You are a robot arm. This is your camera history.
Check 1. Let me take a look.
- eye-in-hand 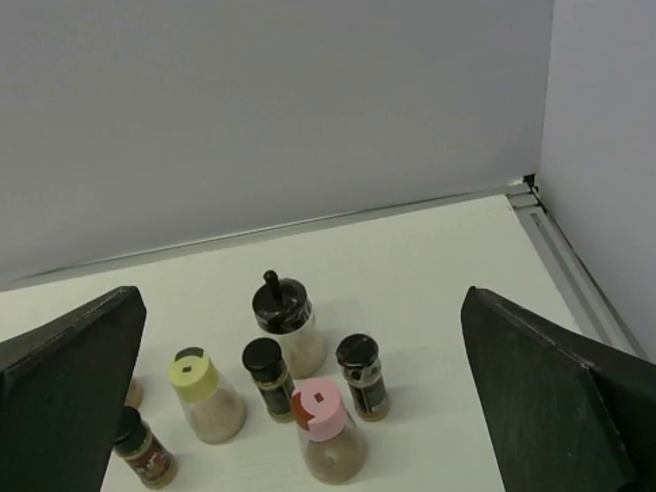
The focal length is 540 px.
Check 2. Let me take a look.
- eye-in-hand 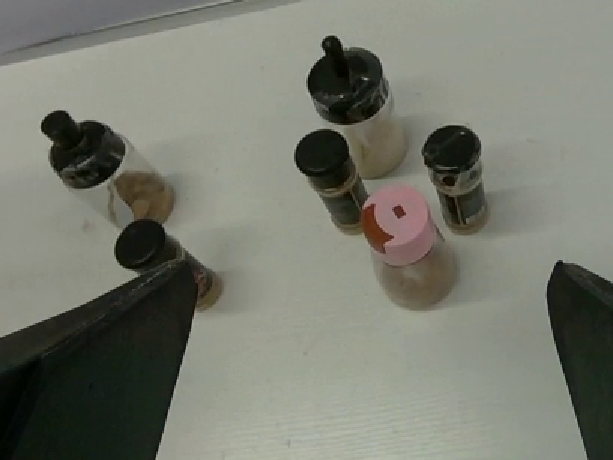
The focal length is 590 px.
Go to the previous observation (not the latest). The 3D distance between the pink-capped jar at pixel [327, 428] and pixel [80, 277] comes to 54.4 cm.
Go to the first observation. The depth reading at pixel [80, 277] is 83.5 cm.
